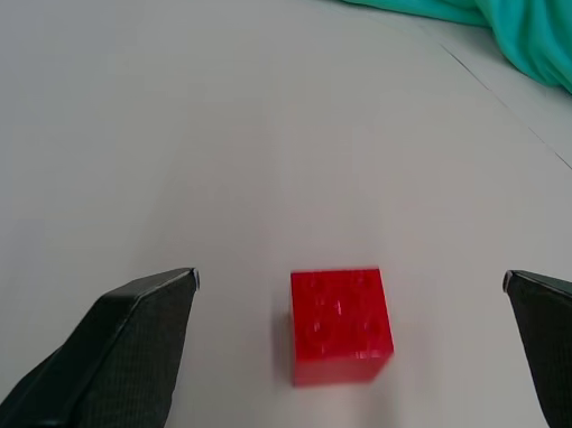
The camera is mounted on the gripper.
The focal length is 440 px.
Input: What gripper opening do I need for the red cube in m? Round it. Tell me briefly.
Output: Just about 0.03 metres.
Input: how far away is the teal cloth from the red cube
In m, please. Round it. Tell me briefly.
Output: 0.26 metres or so.
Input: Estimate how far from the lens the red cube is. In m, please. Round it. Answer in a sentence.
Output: The red cube sits about 0.13 metres away.
